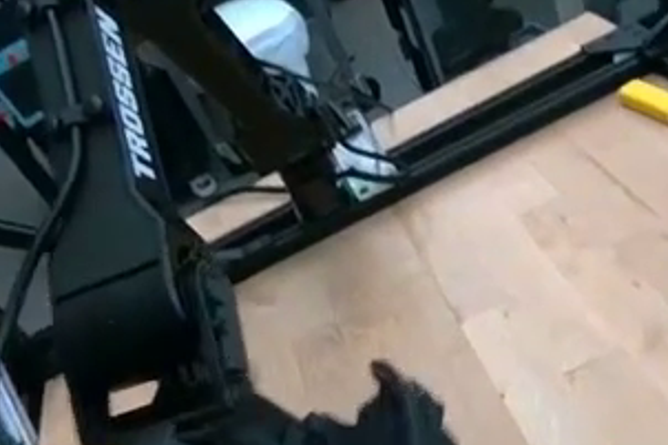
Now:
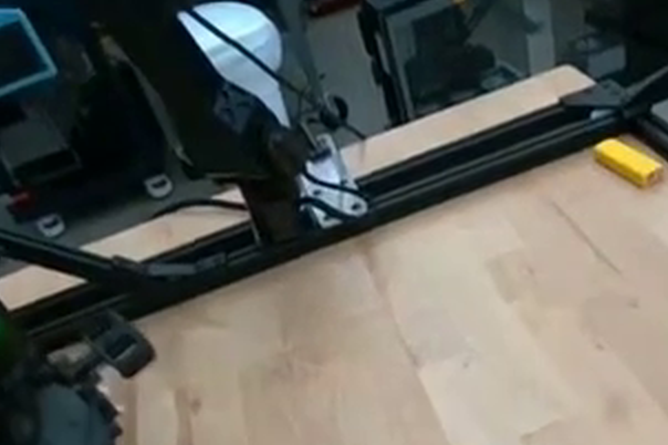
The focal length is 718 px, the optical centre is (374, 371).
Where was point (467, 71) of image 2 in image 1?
[497, 35]
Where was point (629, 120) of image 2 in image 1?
[653, 60]
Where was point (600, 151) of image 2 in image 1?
[624, 94]
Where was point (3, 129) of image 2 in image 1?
[53, 147]
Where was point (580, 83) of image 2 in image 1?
[602, 29]
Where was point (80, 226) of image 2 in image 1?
hidden
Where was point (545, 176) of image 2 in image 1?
[572, 125]
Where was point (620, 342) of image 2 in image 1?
[655, 276]
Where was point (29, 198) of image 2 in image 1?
hidden
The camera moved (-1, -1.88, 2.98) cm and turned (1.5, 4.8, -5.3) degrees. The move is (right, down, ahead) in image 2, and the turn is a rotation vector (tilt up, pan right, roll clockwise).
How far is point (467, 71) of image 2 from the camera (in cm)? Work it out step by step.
Same point in image 1: (497, 35)
Lens distortion: small
With the camera's turn undone = (497, 35) rotated by (-1.5, -4.8, 5.3) degrees = (464, 71)
Shift in x = 464 − 467 = -3 px, too small to triangulate
Depth ≈ 233.3 cm
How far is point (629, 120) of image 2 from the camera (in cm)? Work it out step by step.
Same point in image 1: (653, 60)
Lens distortion: small
With the camera's turn undone = (653, 60) rotated by (-1.5, -4.8, 5.3) degrees = (609, 114)
Shift in x = 609 − 629 = -20 px
Pixels from centre = 609 − 374 = 235 px
Depth = (focal length × move right − pixels from centre × move ahead) ÷ shift = (718 × (-1) − 235 × 2.98) ÷ (-20) = (-718 − 700.3) ÷ (-20) = -1418.3 ÷ (-20) = 70.9 cm
